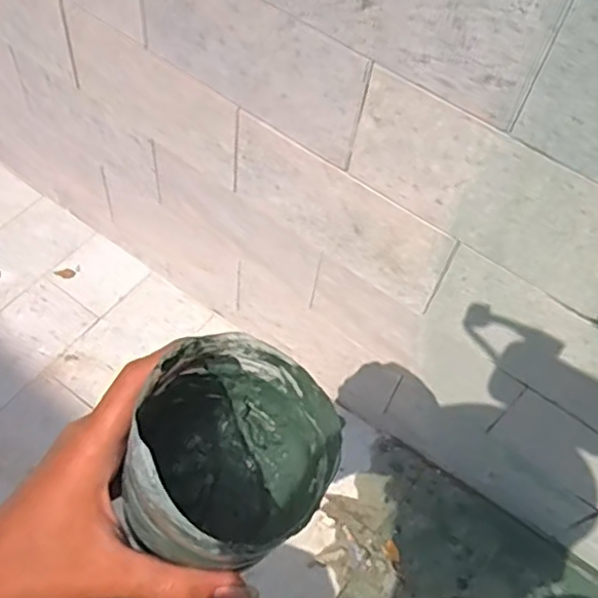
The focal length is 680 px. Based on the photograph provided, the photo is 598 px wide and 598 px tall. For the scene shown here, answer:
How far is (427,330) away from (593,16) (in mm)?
297

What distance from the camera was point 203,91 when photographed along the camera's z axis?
1.792 feet

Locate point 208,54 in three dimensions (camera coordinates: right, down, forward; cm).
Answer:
(-6.9, -18.5, 51.2)

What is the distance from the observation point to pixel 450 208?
46.3 cm

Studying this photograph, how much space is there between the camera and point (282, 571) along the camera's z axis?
66.5 cm

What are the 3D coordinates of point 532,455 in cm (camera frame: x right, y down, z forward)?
(20.6, 13.8, 60.5)

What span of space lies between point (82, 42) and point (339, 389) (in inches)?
17.28

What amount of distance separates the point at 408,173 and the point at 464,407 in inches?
9.95

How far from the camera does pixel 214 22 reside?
483 millimetres

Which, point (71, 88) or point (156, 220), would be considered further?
point (156, 220)

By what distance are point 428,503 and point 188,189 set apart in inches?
16.08

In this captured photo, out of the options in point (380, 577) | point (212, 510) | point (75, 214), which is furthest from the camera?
point (75, 214)

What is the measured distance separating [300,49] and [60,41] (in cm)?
30.3

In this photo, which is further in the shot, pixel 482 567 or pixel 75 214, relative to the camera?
pixel 75 214

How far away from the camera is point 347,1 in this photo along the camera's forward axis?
0.397m

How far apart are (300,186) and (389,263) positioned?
9.5 centimetres

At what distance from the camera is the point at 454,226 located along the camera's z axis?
1.551 feet

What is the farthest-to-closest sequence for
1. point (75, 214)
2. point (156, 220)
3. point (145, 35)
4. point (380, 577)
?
1. point (75, 214)
2. point (156, 220)
3. point (380, 577)
4. point (145, 35)

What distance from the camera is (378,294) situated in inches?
22.96

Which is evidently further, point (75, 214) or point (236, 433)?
point (75, 214)

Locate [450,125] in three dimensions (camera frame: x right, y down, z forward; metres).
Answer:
(0.092, -0.105, 0.414)

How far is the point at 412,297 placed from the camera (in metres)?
0.554

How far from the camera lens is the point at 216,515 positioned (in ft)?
1.071
